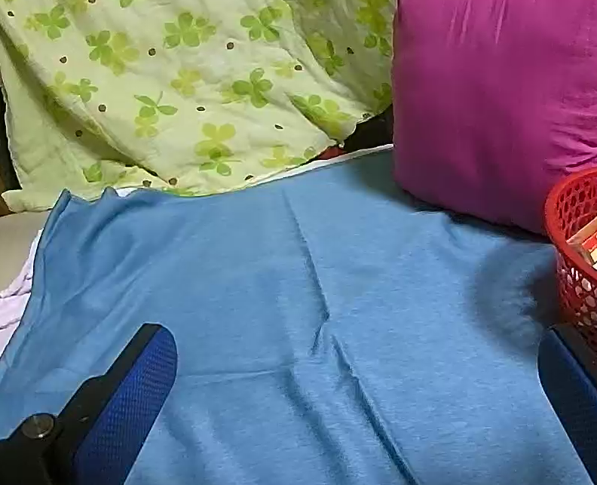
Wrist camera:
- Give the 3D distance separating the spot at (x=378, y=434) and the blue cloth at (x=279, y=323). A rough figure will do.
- about 21 cm
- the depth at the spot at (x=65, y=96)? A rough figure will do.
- about 95 cm
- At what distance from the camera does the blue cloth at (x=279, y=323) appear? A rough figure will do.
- about 56 cm
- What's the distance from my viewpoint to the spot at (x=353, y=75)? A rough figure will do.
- about 103 cm
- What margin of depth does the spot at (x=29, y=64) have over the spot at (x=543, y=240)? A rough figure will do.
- about 36 cm
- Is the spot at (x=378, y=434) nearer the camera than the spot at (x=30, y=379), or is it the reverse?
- the spot at (x=378, y=434)
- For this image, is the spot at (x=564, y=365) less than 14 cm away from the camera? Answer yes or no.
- yes
